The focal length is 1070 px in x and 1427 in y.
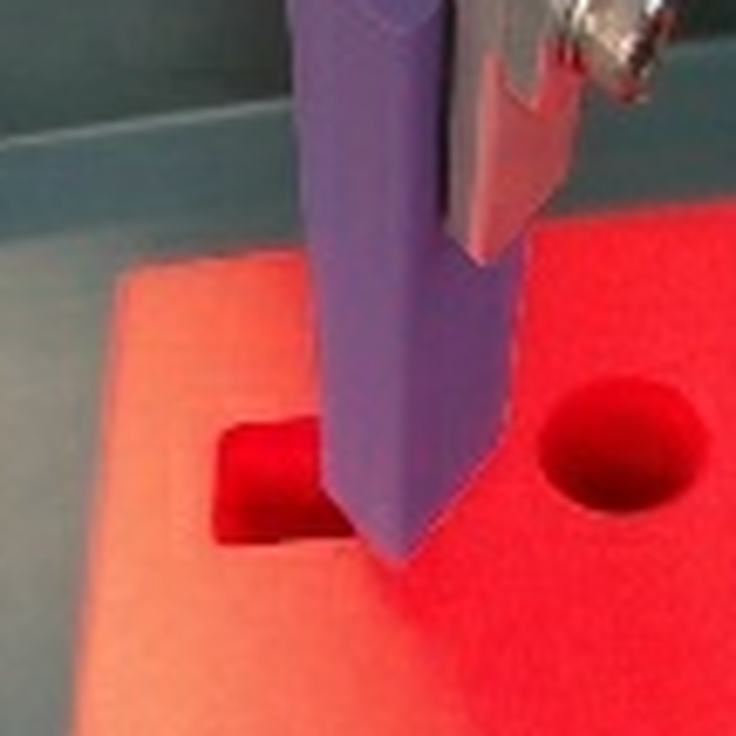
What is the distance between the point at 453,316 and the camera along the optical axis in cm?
16.7

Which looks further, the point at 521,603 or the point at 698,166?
the point at 698,166

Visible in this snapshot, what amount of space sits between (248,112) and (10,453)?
115 millimetres

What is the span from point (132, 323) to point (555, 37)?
173 millimetres

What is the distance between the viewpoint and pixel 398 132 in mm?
134

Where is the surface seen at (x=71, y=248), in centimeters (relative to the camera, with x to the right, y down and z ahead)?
(-9.6, -2.9, 34.5)

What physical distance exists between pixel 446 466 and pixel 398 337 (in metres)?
0.039

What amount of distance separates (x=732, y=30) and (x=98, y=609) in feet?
0.799

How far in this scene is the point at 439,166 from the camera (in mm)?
143

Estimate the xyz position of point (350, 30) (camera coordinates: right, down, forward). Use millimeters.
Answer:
(-2, -31, 129)

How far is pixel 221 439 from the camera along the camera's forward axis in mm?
255

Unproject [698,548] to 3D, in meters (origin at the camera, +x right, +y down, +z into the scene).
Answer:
(0.071, 0.029, 0.229)

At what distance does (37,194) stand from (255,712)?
0.607ft

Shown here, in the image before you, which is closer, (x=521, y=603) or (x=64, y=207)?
(x=521, y=603)

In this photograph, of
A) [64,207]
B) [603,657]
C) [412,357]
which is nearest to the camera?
[412,357]

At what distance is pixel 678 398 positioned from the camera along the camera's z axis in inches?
9.65

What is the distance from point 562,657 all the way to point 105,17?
21.8 cm

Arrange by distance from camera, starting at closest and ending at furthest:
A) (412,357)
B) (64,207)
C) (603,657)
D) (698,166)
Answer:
(412,357), (603,657), (698,166), (64,207)

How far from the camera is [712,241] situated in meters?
0.259

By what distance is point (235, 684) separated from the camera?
9.03 inches

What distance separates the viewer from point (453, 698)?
0.222m

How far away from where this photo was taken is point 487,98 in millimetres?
128
